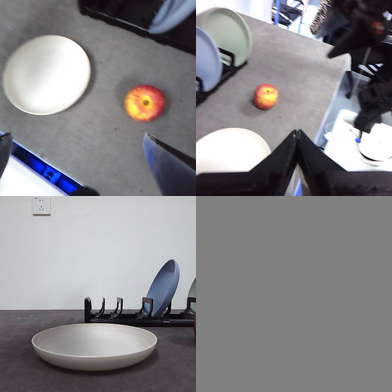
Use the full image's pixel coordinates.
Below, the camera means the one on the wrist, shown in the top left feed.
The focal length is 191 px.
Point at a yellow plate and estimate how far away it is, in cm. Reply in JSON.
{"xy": [47, 74], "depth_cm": 46.2}
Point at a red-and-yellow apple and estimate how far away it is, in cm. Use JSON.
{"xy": [144, 103], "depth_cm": 35.1}
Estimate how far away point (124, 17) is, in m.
0.478
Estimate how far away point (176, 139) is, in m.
0.380
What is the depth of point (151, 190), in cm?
35.9
